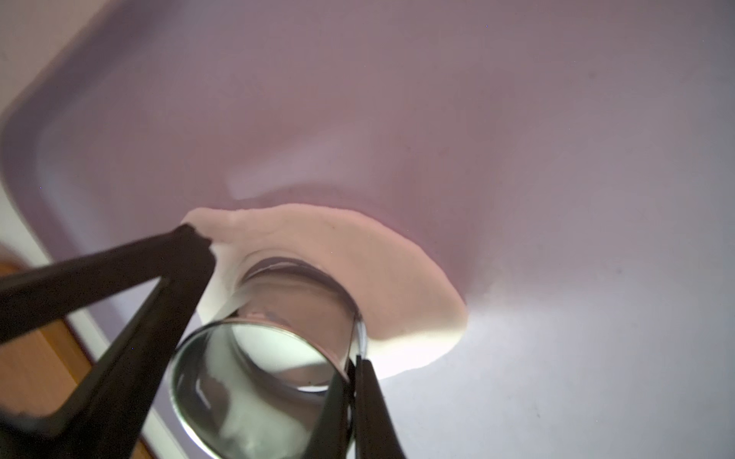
Tell me the distance from the viewpoint to the dough at pixel (358, 258). Use inches. Reply in plain English. Answer: Approximately 4 inches.
How far off is the point at (253, 320) from whoever took this picture? Use inches. Reply in plain English. Answer: The point at (253, 320) sits about 3 inches away.
The point at (99, 124) vs the point at (363, 108): is the first one farther from the camera? Answer: Yes.
Which one's further back, the point at (528, 153) or the point at (230, 430)? Reply in plain English. Answer: I think the point at (230, 430).
what is distance of the point at (449, 318) to the camera
Use inches. Reply in plain English. Answer: Approximately 4 inches.
So how far away from us is the point at (251, 215) in this picture? Use inches. Reply in plain English. Answer: I'd estimate 4 inches.
